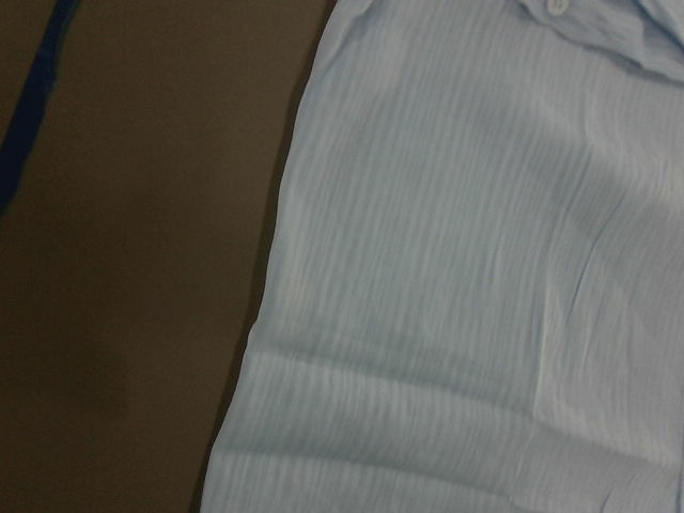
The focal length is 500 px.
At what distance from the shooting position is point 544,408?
10.11 inches

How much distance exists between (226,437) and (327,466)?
0.047 meters

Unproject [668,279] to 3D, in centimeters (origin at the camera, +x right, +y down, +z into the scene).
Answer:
(18.8, 1.1, 28.5)

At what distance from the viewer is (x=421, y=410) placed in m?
0.234

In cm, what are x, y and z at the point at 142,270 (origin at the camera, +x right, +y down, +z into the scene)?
(-7.9, 0.5, 19.7)

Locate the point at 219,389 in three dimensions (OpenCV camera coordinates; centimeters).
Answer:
(-5.1, 5.4, 20.6)

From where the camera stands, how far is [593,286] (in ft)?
0.882

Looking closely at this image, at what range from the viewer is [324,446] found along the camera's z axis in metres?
0.219

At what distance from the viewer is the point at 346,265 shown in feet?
0.738

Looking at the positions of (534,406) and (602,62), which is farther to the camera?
(602,62)

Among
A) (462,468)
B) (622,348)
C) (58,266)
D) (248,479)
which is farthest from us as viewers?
(622,348)

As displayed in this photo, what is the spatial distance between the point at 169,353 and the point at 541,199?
19.6 centimetres

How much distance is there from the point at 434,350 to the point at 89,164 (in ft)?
0.555

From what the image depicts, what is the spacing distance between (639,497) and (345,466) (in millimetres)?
175

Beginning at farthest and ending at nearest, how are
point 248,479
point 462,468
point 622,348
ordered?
point 622,348 → point 462,468 → point 248,479

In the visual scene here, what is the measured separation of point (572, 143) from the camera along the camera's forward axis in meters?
0.266

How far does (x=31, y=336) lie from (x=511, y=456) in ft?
0.729

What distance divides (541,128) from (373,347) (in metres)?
0.145

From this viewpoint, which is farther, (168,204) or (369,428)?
(369,428)

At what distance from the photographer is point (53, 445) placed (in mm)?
186

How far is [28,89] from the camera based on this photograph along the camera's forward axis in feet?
0.608

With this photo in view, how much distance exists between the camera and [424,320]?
23.7 centimetres

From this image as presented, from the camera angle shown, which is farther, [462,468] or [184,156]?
[462,468]
